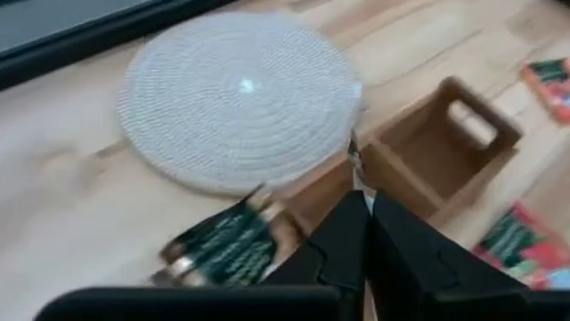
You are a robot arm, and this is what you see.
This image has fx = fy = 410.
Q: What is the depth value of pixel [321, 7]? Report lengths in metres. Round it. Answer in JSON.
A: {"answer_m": 0.43}
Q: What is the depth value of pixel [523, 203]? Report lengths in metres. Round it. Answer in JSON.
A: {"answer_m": 0.31}
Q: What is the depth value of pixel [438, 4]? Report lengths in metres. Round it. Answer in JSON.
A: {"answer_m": 0.44}
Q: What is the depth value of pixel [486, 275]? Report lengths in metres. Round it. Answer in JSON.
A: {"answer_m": 0.06}
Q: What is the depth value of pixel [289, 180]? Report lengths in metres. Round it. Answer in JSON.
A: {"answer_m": 0.30}
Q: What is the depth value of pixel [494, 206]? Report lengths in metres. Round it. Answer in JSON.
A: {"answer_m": 0.31}
